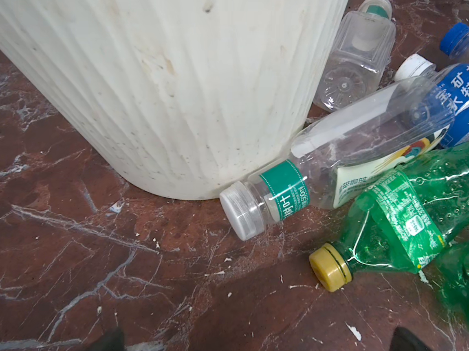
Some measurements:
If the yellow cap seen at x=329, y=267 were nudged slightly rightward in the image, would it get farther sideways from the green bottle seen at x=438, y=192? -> no
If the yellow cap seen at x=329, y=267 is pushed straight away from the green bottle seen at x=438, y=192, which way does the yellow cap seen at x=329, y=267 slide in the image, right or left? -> left
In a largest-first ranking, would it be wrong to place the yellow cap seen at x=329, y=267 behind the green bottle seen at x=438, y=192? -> no
